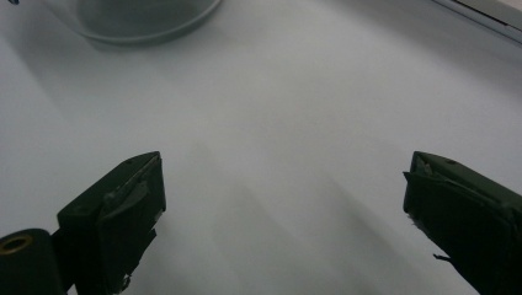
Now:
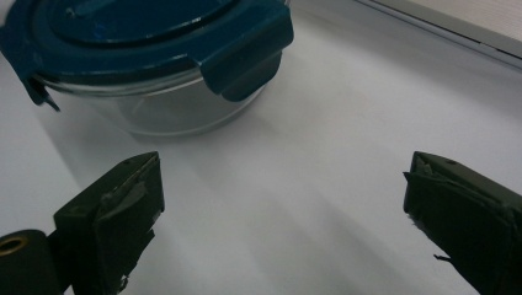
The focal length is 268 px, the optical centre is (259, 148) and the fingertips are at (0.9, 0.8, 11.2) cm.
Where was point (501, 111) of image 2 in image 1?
out of view
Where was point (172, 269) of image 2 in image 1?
[173, 260]
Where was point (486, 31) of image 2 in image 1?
[517, 11]
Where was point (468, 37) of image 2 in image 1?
[493, 17]
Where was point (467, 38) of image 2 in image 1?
[492, 18]
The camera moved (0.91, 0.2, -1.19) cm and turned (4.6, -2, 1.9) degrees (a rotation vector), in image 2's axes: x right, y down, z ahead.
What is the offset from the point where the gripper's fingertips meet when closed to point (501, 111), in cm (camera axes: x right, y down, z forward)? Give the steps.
Match in image 1: out of view, so can't triangulate
Depth: about 15.8 cm
Right of the camera = (x - centre x) * depth / focal length = (501 - 259) * 15.8 / 268 = 14.3 cm
Down from the camera = (y - centre y) * depth / focal length = (111 - 148) * 15.8 / 268 = -2.2 cm
From the fingertips = (right, down, depth) - fingertips = (14.3, -2.2, 15.8) - (0.9, 0.8, 11.2) = (13.4, -3.0, 4.6) cm
Would the fingertips close on that exact spot? no
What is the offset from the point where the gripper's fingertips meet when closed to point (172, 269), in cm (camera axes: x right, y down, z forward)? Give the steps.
Match in image 1: (173, 260)
Lens distortion: small
Corrected for the turn = (173, 260) rotated by (-4.6, 2, -1.9) degrees = (184, 288)
Disparity in y = 288 - 269 = 19 px
Pixels from centre = 288 - 148 = 140 px
Depth = (focal length * move down - pixels from centre * move ahead) / disparity = (268 * 0.2 - 140 * (-1.19)) / 19 = (53.6 - (-166.6)) / 19 = 220.2 / 19 = 11.6 cm
Right of the camera = (x - centre x) * depth / focal length = (172 - 259) * 11.6 / 268 = -3.8 cm
Down from the camera = (y - centre y) * depth / focal length = (269 - 148) * 11.6 / 268 = 5.2 cm
From the fingertips = (right, down, depth) - fingertips = (-3.8, 5.2, 11.6) - (0.9, 0.8, 11.2) = (-4.7, 4.4, 0.4) cm
Would the fingertips close on that exact spot? no
